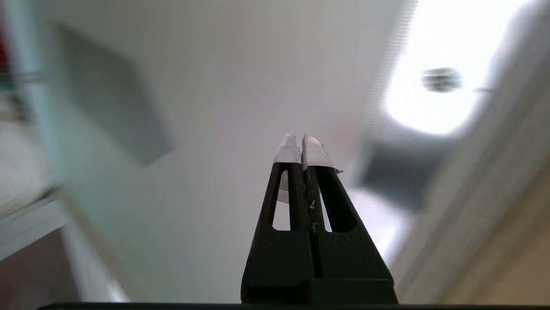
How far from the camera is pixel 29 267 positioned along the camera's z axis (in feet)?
1.923

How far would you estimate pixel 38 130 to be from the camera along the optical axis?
528 mm

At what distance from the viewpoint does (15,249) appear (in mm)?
545

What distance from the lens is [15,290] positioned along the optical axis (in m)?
0.579

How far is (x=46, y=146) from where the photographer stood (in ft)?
1.803

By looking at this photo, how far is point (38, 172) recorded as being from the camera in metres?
0.556

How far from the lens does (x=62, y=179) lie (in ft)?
1.954
